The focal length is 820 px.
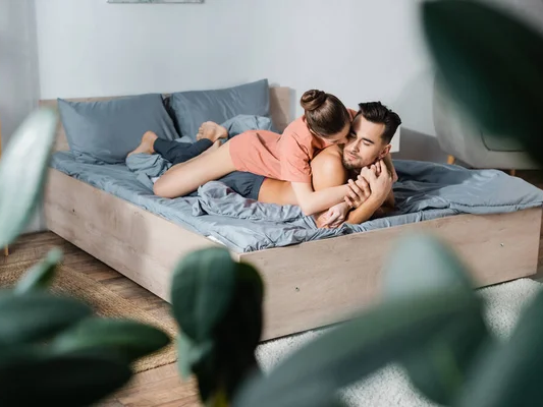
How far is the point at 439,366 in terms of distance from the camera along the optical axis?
210 mm

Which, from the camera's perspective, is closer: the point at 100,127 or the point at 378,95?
the point at 100,127

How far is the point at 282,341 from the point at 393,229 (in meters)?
0.65

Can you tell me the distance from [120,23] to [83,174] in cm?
108

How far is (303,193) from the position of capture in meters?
3.34

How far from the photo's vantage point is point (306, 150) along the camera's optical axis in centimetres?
343

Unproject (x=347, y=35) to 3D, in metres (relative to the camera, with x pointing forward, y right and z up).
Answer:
(5.27, 0.49, 1.09)

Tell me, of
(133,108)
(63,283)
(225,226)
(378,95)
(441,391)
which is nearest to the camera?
(441,391)

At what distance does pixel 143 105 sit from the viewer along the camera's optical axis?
4506 mm

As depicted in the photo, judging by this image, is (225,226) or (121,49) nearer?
(225,226)

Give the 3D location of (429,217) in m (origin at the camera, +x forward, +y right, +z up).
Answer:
(3.51, 0.68, -0.06)

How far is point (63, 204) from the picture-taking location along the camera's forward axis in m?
4.26

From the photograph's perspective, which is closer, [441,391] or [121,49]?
[441,391]

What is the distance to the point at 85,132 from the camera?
4275 millimetres

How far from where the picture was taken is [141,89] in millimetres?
4810

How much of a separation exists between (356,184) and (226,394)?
10.2ft

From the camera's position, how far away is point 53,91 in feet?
14.8

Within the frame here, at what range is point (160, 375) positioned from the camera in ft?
9.44

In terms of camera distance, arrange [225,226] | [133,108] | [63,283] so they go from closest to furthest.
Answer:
[225,226] → [63,283] → [133,108]

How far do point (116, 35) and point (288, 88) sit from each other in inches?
48.7

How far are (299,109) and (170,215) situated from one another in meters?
2.13

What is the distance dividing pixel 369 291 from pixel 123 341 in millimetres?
3149

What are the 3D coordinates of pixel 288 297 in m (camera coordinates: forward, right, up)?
(3.13, 0.07, -0.36)
